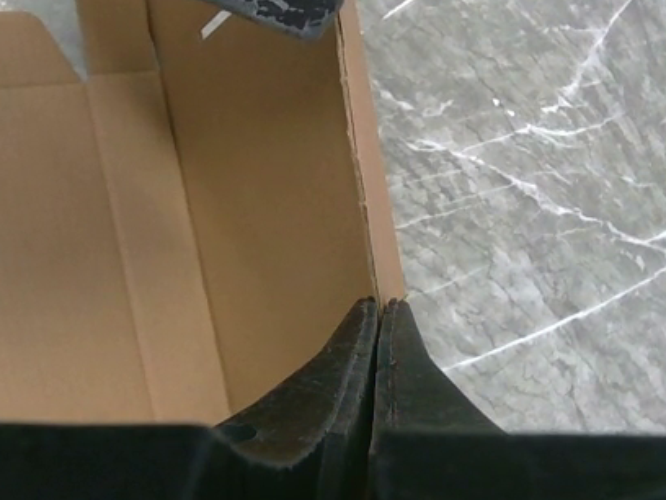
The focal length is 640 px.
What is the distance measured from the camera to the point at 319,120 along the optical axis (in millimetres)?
177

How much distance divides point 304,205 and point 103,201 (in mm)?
108

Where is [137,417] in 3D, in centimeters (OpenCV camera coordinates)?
(-7.6, 6.6, 26.2)

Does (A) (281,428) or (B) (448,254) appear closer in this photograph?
(A) (281,428)

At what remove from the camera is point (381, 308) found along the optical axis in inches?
6.12

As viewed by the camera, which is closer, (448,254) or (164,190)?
(164,190)

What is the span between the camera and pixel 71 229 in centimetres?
25.8

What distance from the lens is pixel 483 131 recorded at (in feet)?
1.090

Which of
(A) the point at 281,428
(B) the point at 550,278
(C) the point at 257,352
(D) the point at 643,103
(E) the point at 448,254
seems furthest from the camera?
(D) the point at 643,103

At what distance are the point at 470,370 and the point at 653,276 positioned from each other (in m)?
0.141

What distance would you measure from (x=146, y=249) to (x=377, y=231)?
137 millimetres

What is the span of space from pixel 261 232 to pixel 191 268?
0.063 m

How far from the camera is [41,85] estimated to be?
0.259m

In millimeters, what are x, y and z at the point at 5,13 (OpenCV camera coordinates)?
(-124, -90, 256)

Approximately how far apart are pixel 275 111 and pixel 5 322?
0.132 meters

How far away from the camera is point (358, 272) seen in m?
0.169

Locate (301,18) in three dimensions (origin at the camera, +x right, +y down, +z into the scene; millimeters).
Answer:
(-6, -46, 128)

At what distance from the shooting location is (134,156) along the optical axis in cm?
26.9

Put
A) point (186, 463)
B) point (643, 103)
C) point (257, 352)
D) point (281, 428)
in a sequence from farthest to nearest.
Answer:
point (643, 103), point (257, 352), point (281, 428), point (186, 463)

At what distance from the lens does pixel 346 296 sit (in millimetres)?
178

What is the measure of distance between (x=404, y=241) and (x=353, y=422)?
232 millimetres

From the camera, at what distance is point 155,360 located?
26.6 cm

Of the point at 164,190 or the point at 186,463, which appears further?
the point at 164,190
